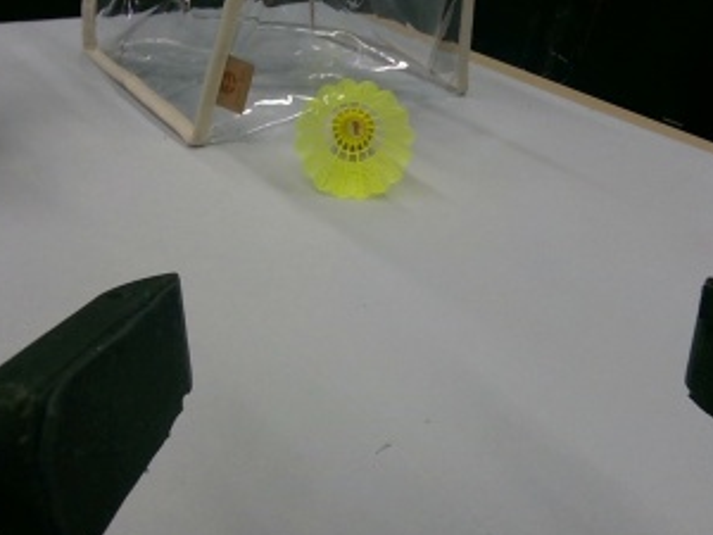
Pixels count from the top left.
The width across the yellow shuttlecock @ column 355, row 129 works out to 63 millimetres.
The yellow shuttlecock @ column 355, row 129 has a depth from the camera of 288 millimetres.
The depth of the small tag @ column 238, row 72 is 313 millimetres.
